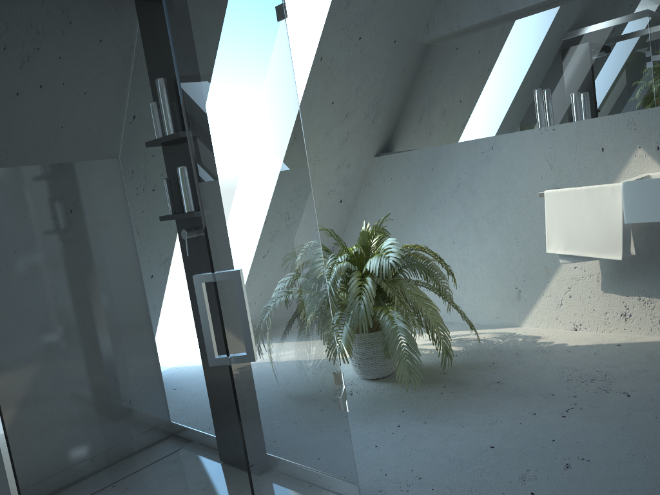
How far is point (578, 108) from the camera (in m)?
3.209
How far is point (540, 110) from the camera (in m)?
3.354
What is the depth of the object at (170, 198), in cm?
226.3
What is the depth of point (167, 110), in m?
2.135
